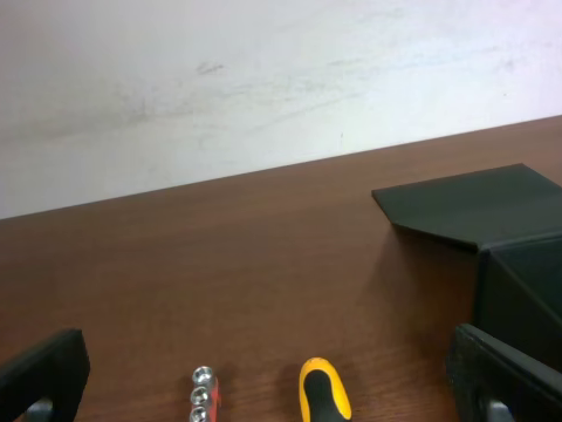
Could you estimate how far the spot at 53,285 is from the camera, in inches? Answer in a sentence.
The spot at 53,285 has a depth from the camera of 16.9in.
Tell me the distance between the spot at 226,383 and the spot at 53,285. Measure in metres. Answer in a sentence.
The spot at 53,285 lies at a distance from the spot at 226,383 of about 0.268m.
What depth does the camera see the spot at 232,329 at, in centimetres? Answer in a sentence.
The estimated depth of the spot at 232,329 from the camera is 33.4cm.
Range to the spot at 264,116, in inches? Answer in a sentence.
In camera coordinates, the spot at 264,116 has a depth of 23.3in.
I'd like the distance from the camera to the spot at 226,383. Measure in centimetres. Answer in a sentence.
The spot at 226,383 appears at a camera distance of 28.7cm.
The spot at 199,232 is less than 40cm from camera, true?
no
